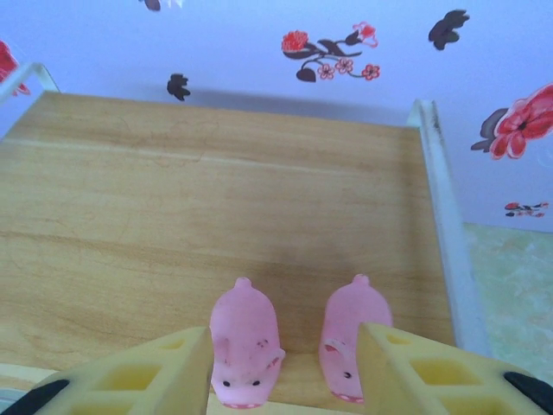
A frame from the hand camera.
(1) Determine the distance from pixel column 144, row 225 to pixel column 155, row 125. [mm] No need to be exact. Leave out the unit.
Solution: 85
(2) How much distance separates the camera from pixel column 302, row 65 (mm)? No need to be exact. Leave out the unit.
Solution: 408
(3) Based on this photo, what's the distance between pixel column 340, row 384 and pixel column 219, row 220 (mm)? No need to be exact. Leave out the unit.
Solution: 107
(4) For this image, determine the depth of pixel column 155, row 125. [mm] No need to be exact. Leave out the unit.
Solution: 242
